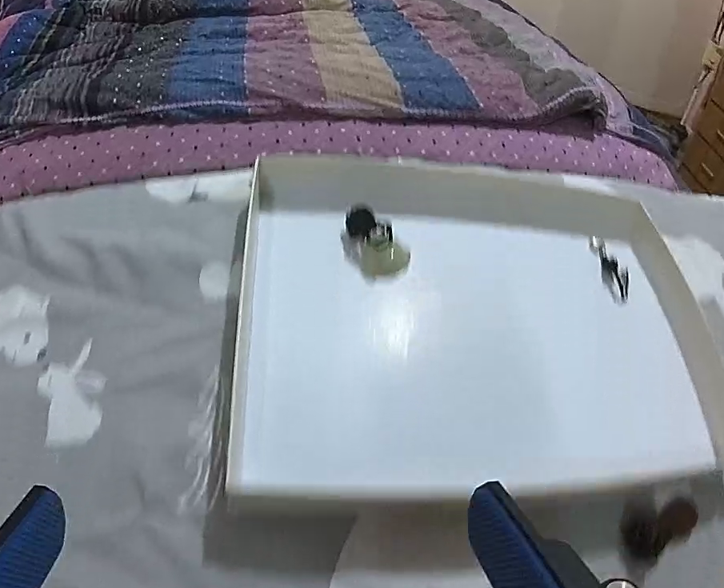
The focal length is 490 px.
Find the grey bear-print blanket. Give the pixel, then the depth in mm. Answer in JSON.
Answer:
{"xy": [103, 562], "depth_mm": 182}

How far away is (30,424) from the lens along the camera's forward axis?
21.9 cm

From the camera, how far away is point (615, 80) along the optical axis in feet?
7.84

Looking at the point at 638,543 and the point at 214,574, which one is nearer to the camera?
the point at 214,574

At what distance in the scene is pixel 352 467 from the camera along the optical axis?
23.7 cm

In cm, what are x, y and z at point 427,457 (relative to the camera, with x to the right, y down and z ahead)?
(3.6, 8.3, 24.6)

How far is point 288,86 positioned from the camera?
95.9 cm

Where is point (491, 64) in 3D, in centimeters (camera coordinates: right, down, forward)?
(35.0, -58.3, 114.0)

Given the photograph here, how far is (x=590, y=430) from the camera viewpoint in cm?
27.2

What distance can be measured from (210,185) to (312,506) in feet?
0.84

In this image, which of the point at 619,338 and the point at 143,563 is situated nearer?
the point at 143,563

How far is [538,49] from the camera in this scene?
131.3cm

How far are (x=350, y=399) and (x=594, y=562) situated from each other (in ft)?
0.55

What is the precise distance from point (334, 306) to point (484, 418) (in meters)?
0.11

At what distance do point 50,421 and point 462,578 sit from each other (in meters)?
0.23

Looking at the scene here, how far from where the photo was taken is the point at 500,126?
3.351 ft

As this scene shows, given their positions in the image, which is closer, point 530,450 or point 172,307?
point 530,450

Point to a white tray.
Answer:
(567, 475)

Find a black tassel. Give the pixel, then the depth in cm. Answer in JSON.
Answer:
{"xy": [375, 242], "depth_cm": 32.1}

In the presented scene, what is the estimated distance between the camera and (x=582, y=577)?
7.1cm
